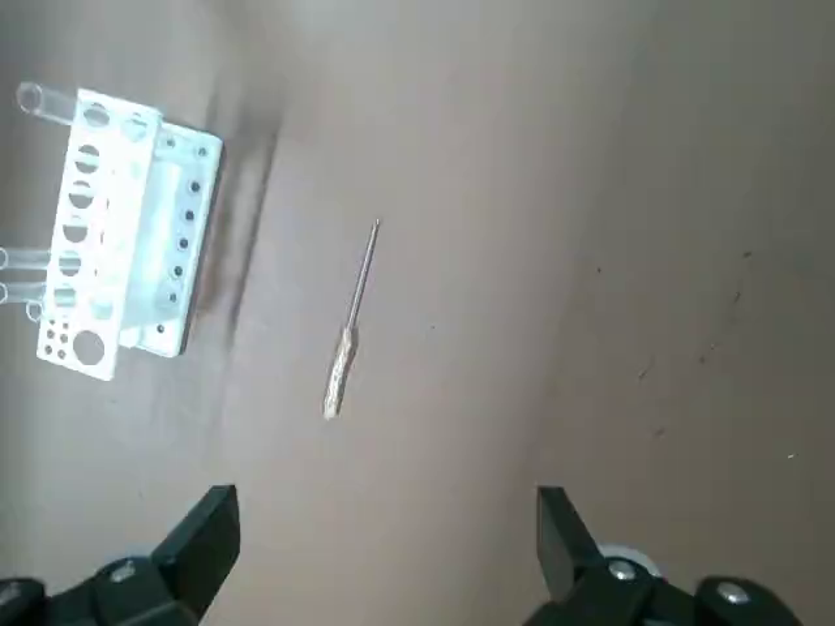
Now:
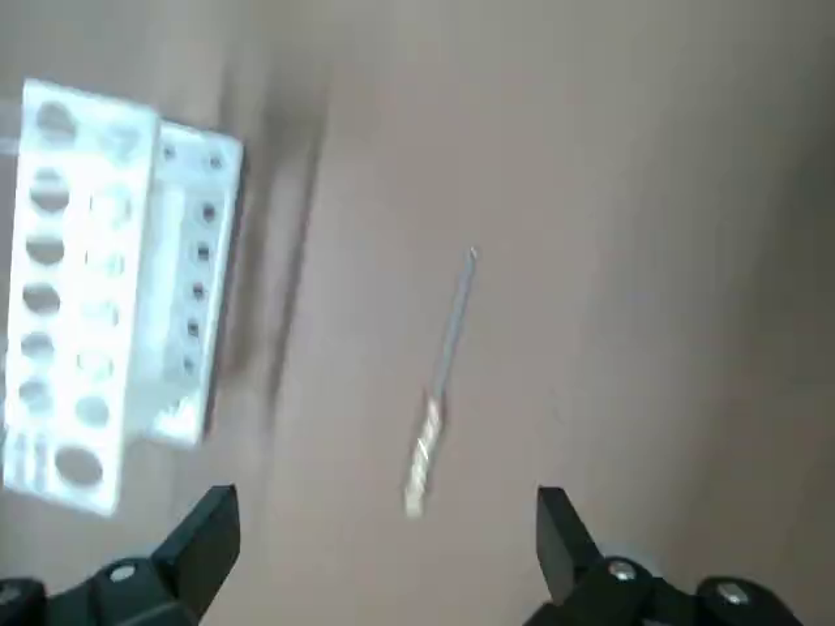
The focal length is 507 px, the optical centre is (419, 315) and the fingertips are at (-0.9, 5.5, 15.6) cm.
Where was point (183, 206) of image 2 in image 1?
[177, 181]
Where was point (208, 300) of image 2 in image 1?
[190, 251]
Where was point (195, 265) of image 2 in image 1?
[183, 224]
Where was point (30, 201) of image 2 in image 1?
[74, 166]
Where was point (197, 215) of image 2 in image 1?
[187, 188]
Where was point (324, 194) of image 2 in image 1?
[276, 180]
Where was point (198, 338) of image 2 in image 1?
[181, 278]
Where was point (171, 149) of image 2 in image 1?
[172, 140]
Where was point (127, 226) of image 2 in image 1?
[135, 186]
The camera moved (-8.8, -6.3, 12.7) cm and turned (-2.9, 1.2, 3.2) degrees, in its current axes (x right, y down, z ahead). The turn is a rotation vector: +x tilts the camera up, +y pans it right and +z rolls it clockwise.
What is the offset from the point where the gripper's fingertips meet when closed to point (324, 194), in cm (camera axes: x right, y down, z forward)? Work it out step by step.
Match in image 1: (276, 180)
Lens distortion: small
Without the rotation = (276, 180) rotated by (2.9, -1.2, -3.2) degrees = (254, 160)
Disparity in x = 254 − 324 = -70 px
Pixels from centre = 254 − 419 = -165 px
Depth = (focal length × move right − pixels from centre × move ahead) / disparity = (507 × (-8.8) − (-165) × 12.7) / (-70) = (-4461.6 − (-2095.5)) / (-70) = -2366.1 / (-70) = 33.8 cm
Right of the camera = (x − centre x) × depth / focal length = (324 − 419) × 33.8 / 507 = -6.3 cm
Down from the camera = (y − centre y) × depth / focal length = (194 − 315) × 33.8 / 507 = -8.1 cm
From the fingertips = (right, down, depth) − fingertips = (-6.3, -8.1, 33.8) − (-0.9, 5.5, 15.6) = (-5.4, -13.6, 18.2) cm
Between the fingers? no
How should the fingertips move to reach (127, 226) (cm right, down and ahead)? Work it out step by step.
Match in image 1: (135, 186)
Lens distortion: small
Without the rotation = (135, 186) rotated by (2.9, -1.2, -3.2) degrees = (109, 173)
Disparity in y = 173 − 226 = -53 px
Pixels from centre = 173 − 315 = -142 px
Depth = (focal length × move down − pixels from centre × move ahead) / disparity = (507 × (-6.3) − (-142) × 12.7) / (-53) = (-3194.1 − (-1803.4)) / (-53) = -1390.7 / (-53) = 26.2 cm
Right of the camera ≈ -15.3 cm
Down from the camera ≈ -4.6 cm
From the fingertips = (right, down, depth) − fingertips = (-15.3, -4.6, 26.2) − (-0.9, 5.5, 15.6) = (-14.4, -10.1, 10.6) cm
Between the fingers? no
